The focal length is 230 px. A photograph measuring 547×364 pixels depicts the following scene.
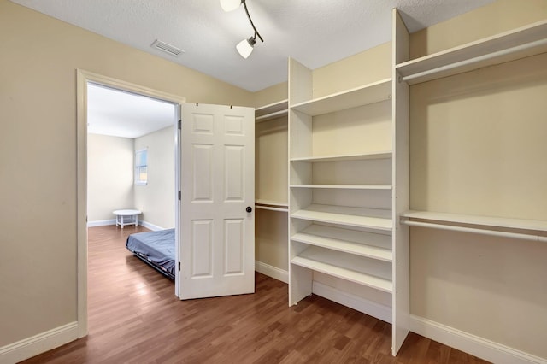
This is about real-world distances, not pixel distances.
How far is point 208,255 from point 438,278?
2195 mm

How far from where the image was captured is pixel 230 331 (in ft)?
6.40

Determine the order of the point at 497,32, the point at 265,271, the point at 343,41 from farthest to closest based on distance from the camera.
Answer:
the point at 265,271, the point at 343,41, the point at 497,32

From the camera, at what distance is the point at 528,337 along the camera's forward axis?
151 cm

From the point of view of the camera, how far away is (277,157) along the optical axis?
3068mm

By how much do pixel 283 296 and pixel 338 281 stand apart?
0.65 metres

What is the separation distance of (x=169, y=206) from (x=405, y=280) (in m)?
5.17

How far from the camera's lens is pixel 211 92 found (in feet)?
9.32

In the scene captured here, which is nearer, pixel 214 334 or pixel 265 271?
pixel 214 334

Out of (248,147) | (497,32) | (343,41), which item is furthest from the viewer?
(248,147)

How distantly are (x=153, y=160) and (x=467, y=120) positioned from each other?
6.50 meters

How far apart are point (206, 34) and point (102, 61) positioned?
38.0 inches

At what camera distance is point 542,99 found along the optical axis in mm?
1468

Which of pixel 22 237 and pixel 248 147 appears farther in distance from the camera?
pixel 248 147

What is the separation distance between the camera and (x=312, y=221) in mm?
2641

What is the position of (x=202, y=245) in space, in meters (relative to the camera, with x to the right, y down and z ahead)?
(-0.80, 0.71, 2.53)

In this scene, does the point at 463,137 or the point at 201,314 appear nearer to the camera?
the point at 463,137

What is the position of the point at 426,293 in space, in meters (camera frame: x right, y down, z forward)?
(1.29, 0.94, 1.91)

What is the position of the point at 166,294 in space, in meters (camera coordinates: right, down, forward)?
(-1.23, 1.29, 2.59)

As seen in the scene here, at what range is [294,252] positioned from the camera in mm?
2402

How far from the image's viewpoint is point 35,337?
5.55 ft

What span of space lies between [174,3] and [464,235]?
2784 mm

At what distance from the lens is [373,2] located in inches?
65.1
